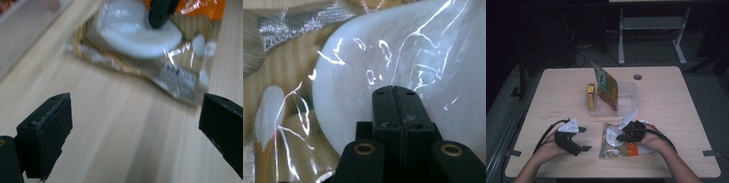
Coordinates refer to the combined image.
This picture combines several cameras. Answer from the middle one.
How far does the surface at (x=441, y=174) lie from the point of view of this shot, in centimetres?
6.2 centimetres
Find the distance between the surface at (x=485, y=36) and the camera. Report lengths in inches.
4.5 inches
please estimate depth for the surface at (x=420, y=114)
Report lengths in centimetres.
8.3 centimetres
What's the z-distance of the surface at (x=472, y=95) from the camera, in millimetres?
105 millimetres
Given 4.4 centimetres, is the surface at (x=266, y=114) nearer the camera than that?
no
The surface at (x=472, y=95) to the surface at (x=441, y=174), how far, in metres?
0.053 metres
